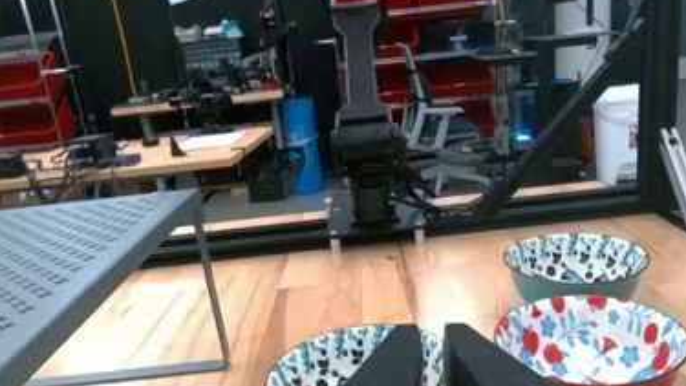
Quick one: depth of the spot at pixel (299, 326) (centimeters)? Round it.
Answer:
56
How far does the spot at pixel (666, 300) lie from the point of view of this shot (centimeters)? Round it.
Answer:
51
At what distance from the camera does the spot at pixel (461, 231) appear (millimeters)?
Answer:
762
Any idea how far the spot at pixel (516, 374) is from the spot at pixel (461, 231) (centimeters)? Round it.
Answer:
70
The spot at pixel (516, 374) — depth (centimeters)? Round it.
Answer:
8
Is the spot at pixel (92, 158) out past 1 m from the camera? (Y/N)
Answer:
Y
